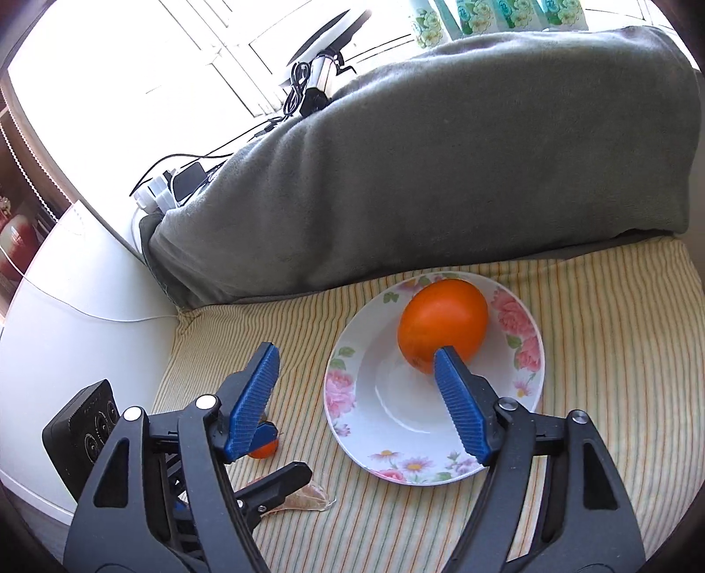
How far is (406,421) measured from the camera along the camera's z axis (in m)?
0.20

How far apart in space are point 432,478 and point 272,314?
29.3cm

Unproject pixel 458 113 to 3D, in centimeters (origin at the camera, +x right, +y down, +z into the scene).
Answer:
(7.0, -11.2, 14.9)

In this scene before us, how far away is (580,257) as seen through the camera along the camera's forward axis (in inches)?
7.00

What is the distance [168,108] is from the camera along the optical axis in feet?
1.78

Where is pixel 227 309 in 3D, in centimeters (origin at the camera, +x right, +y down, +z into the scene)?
(-22.3, 5.3, 44.0)

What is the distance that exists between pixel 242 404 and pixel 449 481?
0.14 m

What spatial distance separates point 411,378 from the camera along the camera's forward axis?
0.722 ft

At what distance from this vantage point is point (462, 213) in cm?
21.6

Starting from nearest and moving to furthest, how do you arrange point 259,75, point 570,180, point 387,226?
point 570,180, point 387,226, point 259,75

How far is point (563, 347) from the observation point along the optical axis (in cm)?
16.2

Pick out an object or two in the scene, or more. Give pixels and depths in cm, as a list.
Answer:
- plate [352,396]: 21.9 cm

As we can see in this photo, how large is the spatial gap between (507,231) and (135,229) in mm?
640

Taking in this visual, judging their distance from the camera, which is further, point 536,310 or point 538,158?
point 536,310

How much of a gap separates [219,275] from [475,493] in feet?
1.34

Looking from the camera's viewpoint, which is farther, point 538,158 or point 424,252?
point 424,252

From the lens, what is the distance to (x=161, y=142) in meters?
0.48

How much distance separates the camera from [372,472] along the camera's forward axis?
15.6 cm
